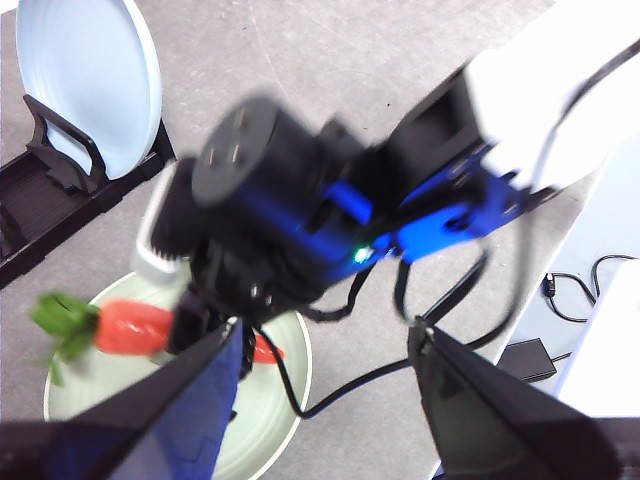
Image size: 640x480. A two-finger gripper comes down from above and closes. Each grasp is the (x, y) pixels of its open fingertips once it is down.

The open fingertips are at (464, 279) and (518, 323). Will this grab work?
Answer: No

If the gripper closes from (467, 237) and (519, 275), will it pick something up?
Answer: No

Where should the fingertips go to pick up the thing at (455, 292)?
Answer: [[444, 286], [467, 306]]

